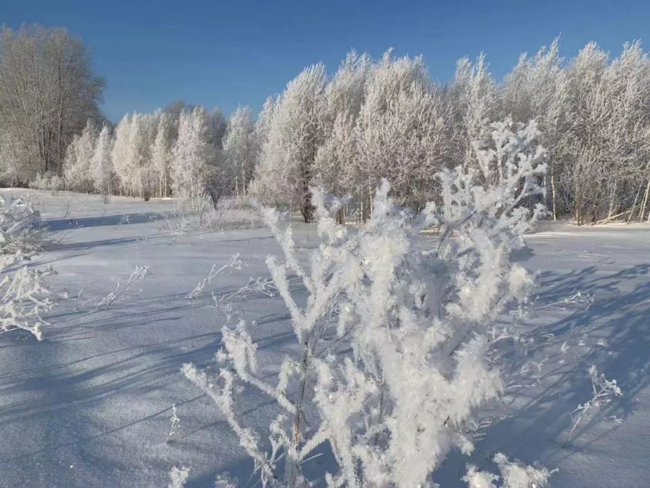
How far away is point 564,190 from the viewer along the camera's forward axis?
14.1 metres

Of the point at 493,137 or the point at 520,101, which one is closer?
the point at 493,137

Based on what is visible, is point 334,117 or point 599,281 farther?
point 334,117

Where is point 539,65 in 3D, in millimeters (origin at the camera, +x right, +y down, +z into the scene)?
(7696, -6401, 15117)

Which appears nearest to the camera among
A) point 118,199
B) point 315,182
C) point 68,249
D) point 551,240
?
point 68,249

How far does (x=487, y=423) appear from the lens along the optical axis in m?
1.68

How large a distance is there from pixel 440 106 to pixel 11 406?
12194mm

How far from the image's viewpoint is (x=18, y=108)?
86.5 ft

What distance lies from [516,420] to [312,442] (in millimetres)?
1395

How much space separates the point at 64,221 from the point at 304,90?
24.6 ft

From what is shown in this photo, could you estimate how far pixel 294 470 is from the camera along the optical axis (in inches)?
43.0

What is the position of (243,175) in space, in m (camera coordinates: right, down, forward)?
(-3.62, -3.06, 18.69)

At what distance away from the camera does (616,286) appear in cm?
440

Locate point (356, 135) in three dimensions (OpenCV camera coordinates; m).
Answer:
(0.89, -3.04, 11.84)

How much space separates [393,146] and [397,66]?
3084 mm

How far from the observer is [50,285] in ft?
12.6

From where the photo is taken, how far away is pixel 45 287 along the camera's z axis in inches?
104

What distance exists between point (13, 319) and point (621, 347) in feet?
12.4

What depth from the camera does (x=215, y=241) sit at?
23.5 ft

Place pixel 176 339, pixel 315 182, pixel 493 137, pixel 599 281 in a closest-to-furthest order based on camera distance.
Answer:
pixel 493 137 < pixel 176 339 < pixel 599 281 < pixel 315 182

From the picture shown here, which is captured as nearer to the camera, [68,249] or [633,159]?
[68,249]

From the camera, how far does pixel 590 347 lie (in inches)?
110

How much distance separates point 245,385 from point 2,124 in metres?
32.2
